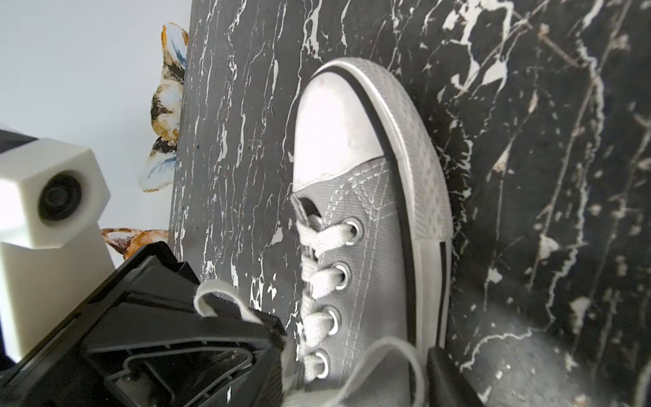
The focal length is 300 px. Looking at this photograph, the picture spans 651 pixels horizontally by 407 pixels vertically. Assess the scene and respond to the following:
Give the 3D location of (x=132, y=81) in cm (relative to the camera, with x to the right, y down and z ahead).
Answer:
(-33.9, -20.3, 56.6)

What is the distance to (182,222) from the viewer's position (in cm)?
50.8

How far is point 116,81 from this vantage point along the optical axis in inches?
21.82

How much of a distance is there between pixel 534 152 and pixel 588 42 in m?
0.04

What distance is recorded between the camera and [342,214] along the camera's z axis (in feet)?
0.39

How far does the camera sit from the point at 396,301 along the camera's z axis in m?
0.11

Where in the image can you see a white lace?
[226, 286]

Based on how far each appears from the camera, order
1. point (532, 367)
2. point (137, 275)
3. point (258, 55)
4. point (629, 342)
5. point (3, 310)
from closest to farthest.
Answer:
1. point (629, 342)
2. point (532, 367)
3. point (3, 310)
4. point (137, 275)
5. point (258, 55)

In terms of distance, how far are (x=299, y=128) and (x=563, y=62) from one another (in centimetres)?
11.0

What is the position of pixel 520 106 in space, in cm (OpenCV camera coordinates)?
(7.3, -3.4, 10.6)

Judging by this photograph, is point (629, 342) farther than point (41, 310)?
No

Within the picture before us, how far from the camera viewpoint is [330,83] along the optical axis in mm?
131

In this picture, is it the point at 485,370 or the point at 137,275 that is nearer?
the point at 485,370

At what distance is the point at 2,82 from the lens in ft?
1.59

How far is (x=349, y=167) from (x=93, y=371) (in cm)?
13.9

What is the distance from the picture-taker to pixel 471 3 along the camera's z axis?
0.12 meters

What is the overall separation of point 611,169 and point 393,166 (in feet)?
0.22

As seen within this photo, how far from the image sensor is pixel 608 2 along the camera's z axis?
0.278 feet
